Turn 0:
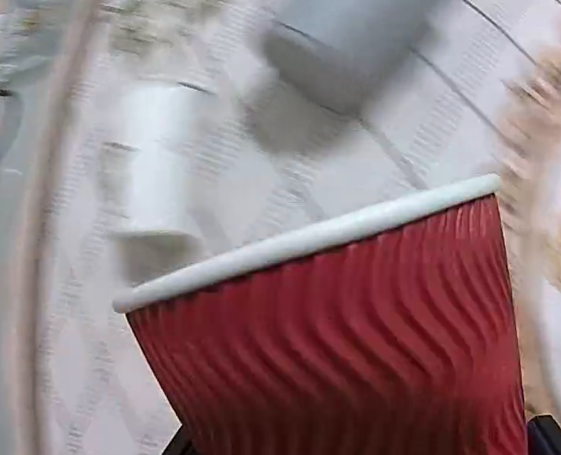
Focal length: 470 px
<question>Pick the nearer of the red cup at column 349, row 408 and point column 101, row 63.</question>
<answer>The red cup at column 349, row 408 is nearer the lens.</answer>
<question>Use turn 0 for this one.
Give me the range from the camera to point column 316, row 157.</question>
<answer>Estimated at 0.286 m.</answer>
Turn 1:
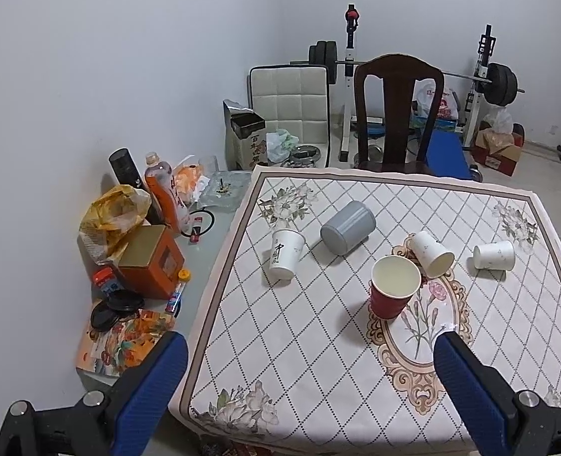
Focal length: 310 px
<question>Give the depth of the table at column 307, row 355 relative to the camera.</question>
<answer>Its depth is about 0.518 m.</answer>
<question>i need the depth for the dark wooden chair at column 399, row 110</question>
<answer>I'd estimate 1.265 m.</answer>
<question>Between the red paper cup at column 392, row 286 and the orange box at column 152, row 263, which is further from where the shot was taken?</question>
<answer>The orange box is more distant.</answer>
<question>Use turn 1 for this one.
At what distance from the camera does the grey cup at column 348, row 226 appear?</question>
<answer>That's 0.627 m.</answer>
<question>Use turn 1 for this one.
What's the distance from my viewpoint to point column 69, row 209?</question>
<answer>0.542 m from the camera.</answer>
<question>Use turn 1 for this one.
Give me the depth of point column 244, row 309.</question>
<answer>0.603 m, roughly.</answer>
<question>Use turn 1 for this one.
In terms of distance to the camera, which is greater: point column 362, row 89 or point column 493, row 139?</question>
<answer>Point column 493, row 139 is farther.</answer>
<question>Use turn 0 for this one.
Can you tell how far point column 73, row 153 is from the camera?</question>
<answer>Approximately 0.358 m.</answer>
